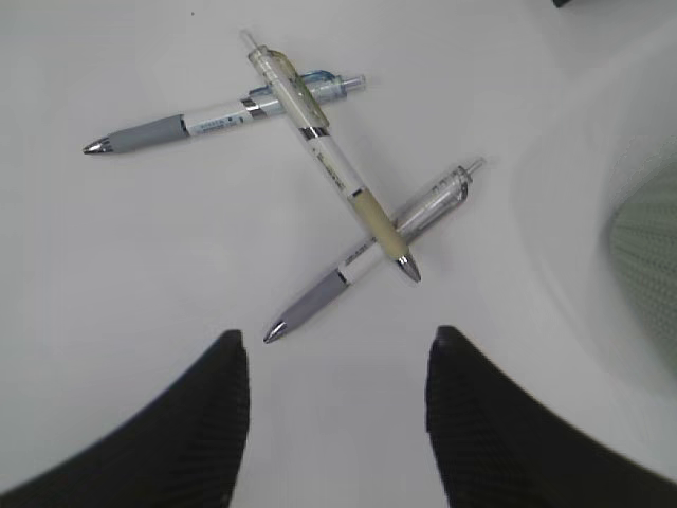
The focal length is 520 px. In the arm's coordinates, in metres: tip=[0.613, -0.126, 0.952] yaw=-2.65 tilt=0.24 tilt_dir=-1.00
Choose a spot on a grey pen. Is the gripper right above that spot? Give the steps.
Grey pen: pixel (447, 195)
Where the gripper would land: (335, 226)
Offset right in the image: about 0.058 m
Offset up in the image: about 0.018 m
Image right, in the arm's axes = (cos(yaw), sin(yaw)) = (cos(-2.65), sin(-2.65)) = (-0.882, -0.472)
Image up, in the arm's axes = (-sin(yaw), cos(yaw)) = (0.472, -0.882)
Move = offset right * image right + offset up * image up = 0.058 * (-0.882, -0.472) + 0.018 * (0.472, -0.882) = (-0.043, -0.043) m
Target = tip + move = (0.613, -0.126) + (-0.043, -0.043) = (0.570, -0.169) m
Length of the move = sqrt((-0.043)^2 + (-0.043)^2) = 0.061 m
Lined up (within 0.02 m)? 0.061 >= 0.02, so no
